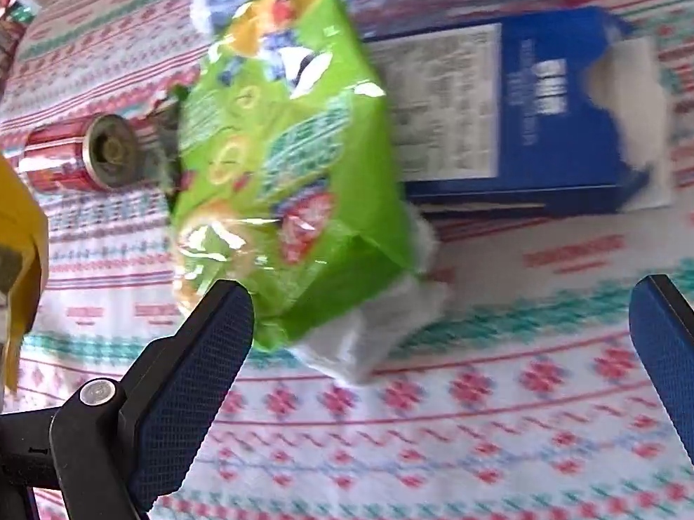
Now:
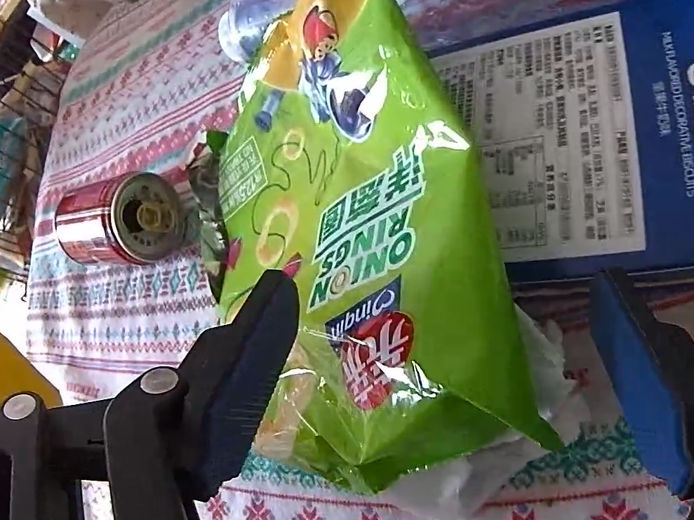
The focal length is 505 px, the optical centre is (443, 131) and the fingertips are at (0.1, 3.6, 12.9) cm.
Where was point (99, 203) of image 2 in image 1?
[74, 134]
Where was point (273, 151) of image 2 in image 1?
[230, 102]
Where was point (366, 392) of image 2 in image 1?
[295, 251]
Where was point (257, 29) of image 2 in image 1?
[230, 7]
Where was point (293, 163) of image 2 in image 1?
[247, 111]
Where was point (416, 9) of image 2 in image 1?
[353, 9]
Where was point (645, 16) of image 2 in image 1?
[516, 28]
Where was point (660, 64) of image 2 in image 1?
[519, 60]
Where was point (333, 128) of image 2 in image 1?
[283, 85]
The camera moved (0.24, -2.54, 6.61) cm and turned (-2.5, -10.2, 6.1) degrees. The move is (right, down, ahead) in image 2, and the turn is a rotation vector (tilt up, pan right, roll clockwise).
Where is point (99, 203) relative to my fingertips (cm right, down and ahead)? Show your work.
In image 1: (74, 134)
Lens distortion: too large to triangulate
Depth by eye ≈ 21.8 cm
Right of the camera ≈ -18.0 cm
Down from the camera ≈ 3.8 cm
Offset = (right, down, depth) - fingertips = (-18.0, 3.8, 21.8) - (0.1, 3.6, 12.9) = (-18.1, 0.2, 8.9) cm
Would the fingertips close on that exact spot? no
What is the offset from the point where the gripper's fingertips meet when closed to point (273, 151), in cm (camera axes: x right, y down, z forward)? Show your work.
In image 1: (230, 102)
Lens distortion: too large to triangulate
Depth by eye ≈ 17.6 cm
Right of the camera ≈ -6.2 cm
Down from the camera ≈ 0.7 cm
Offset = (right, down, depth) - fingertips = (-6.2, 0.7, 17.6) - (0.1, 3.6, 12.9) = (-6.3, -2.9, 4.7) cm
Would the fingertips close on that exact spot? no
